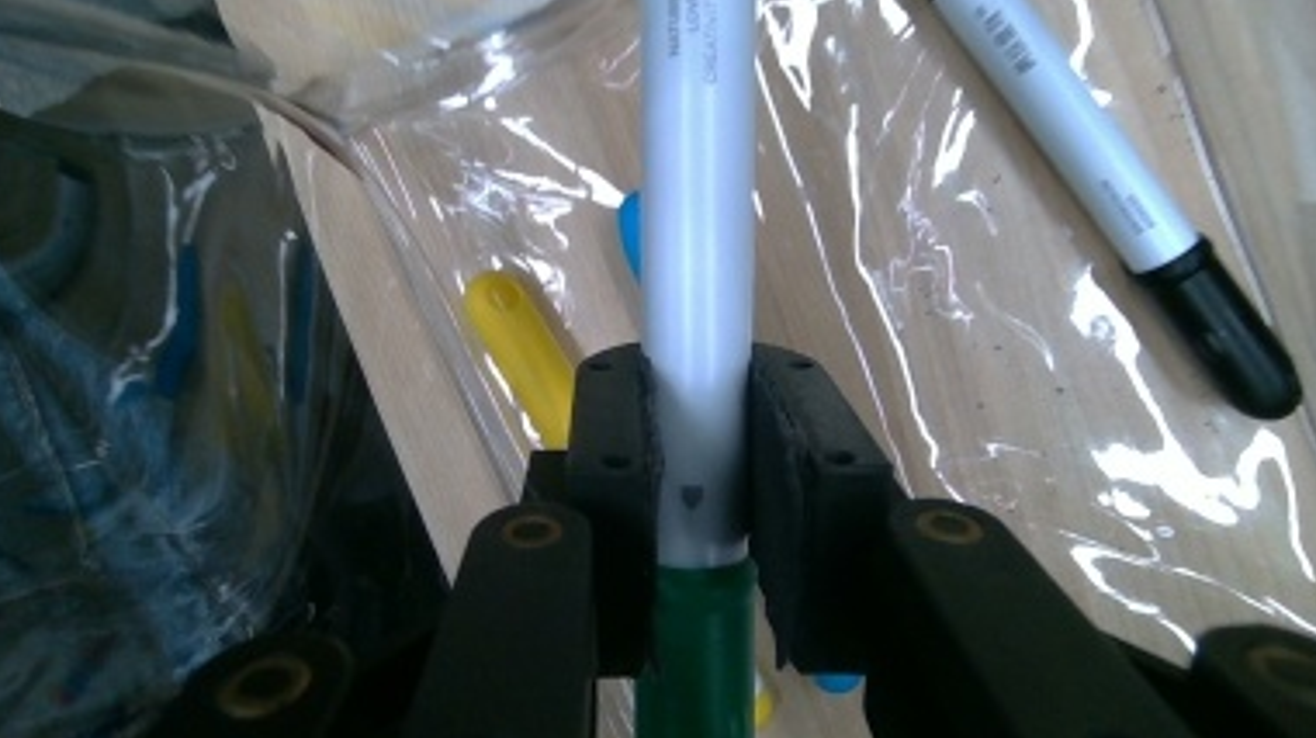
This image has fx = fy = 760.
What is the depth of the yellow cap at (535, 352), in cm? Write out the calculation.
Actual span ≈ 1.5 cm
Endpoints: (503, 372), (554, 342)
Span in pixels = √((554 - 503)² + (372 - 342)²) = 59 px
Distance from the camera = focal length × actual span / span in pixels = 760 × 1.5 / 59 = 19.3 cm
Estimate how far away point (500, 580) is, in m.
0.065
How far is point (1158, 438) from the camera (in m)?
0.187
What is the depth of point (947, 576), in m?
0.065
